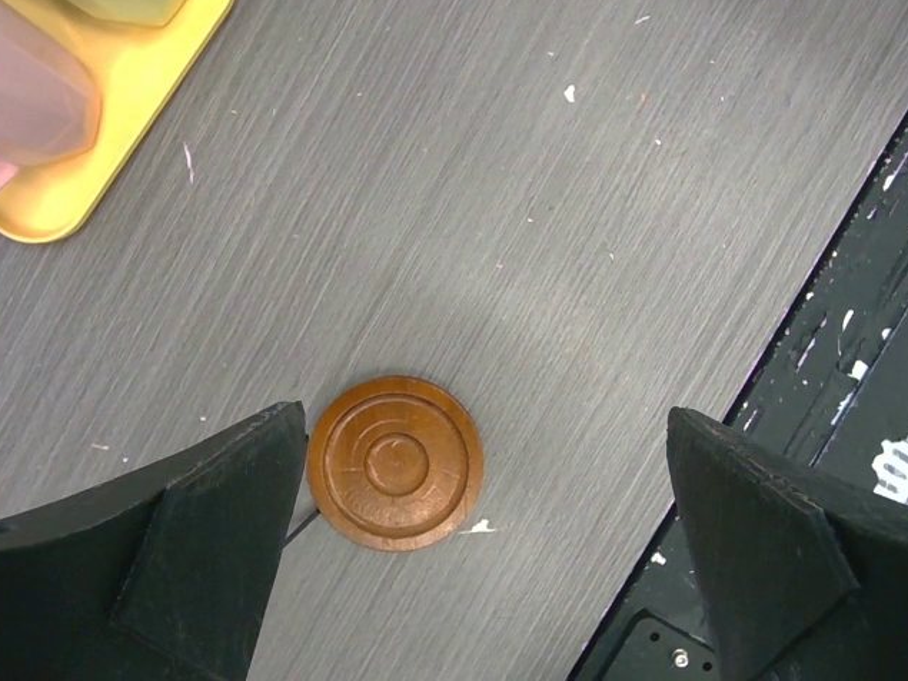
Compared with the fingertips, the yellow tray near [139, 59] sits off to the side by 215 millimetres left.
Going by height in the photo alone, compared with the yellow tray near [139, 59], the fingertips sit lower.
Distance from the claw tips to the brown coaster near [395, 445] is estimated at 248 millimetres.
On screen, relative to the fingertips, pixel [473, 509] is lower.
